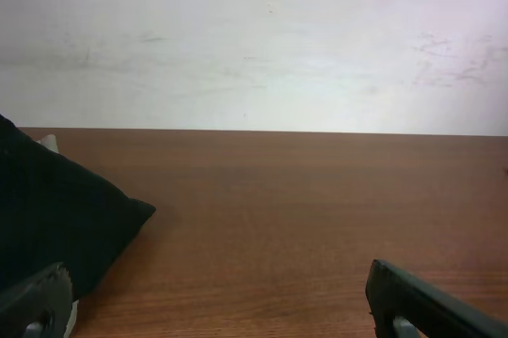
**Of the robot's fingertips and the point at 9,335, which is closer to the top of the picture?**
The robot's fingertips.

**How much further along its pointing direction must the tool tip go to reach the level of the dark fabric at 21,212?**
Approx. 5.3 inches.

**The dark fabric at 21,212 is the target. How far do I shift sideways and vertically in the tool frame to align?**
6.4 inches left; 2.6 inches down.

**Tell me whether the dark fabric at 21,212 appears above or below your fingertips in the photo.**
Above.

